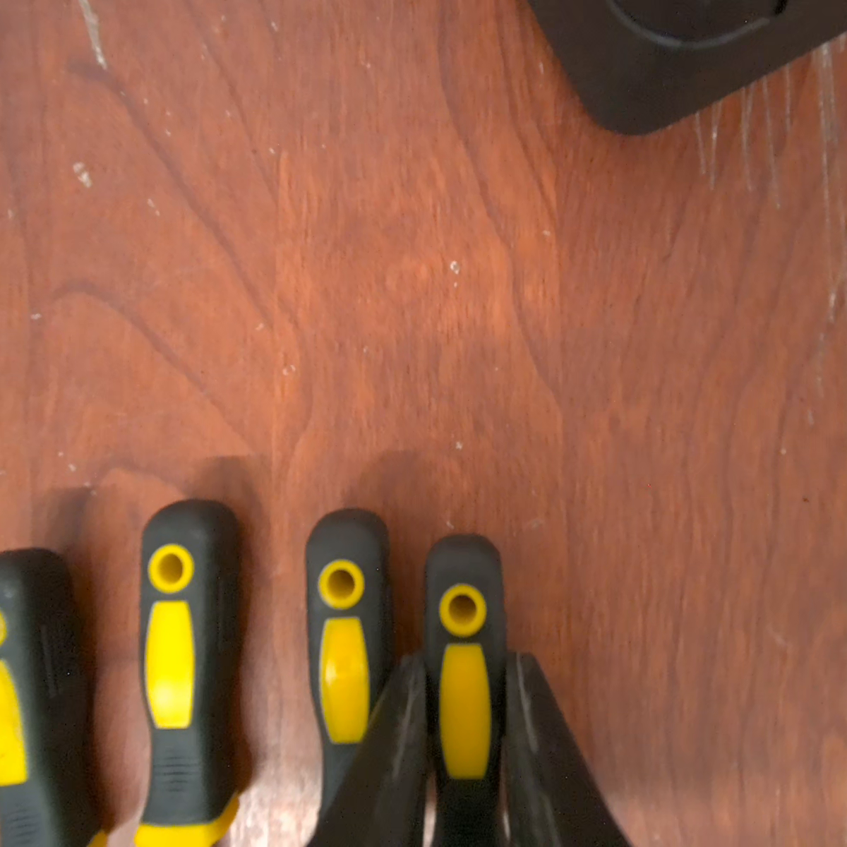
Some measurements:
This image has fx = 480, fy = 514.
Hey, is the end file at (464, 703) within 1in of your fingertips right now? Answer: yes
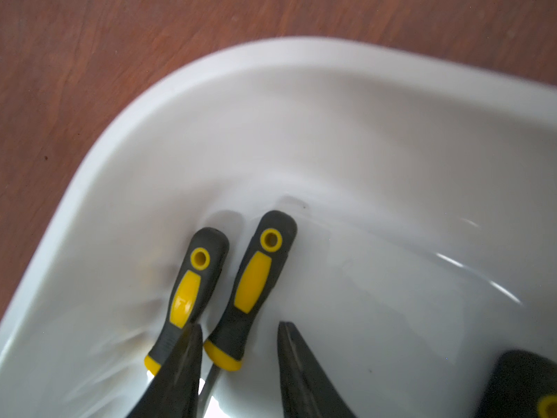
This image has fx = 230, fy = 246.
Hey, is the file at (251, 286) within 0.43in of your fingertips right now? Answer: no
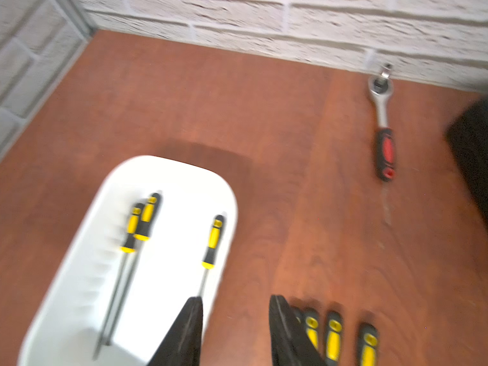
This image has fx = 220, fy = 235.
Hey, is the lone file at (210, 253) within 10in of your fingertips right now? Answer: yes
